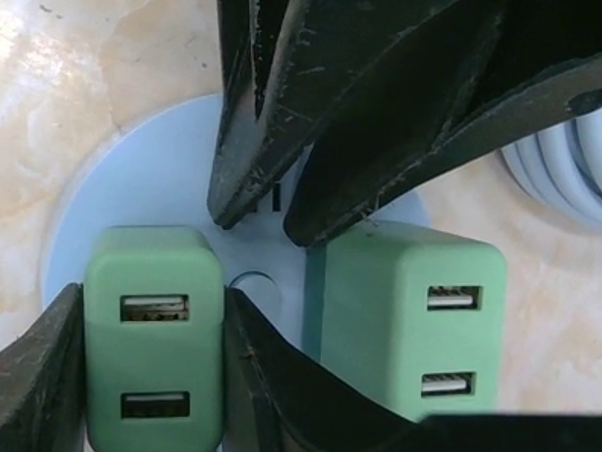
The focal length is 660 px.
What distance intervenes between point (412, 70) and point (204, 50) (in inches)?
3.01

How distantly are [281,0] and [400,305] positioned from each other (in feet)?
0.21

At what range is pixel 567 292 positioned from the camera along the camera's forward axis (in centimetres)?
24.8

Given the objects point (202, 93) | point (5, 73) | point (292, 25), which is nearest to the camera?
point (292, 25)

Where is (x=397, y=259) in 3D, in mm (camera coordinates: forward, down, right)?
(136, 6, 18)

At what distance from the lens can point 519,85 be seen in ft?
0.35

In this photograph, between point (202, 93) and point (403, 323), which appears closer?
point (403, 323)

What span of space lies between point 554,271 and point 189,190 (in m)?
0.14

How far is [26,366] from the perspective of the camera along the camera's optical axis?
0.08 m

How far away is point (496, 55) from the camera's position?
11.4 centimetres

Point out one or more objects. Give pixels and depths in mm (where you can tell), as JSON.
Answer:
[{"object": "round blue socket", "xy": [87, 219]}, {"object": "green plug", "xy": [151, 370], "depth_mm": 113}]

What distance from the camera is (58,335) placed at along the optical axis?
0.316 feet

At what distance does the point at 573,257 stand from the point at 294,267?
0.12 m

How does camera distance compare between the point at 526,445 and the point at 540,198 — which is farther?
the point at 540,198

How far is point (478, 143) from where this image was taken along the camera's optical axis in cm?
12.4

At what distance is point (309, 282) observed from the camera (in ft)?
0.58

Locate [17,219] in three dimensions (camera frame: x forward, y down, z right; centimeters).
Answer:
(17.4, -0.2, -7.9)

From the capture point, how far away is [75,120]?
0.18 meters
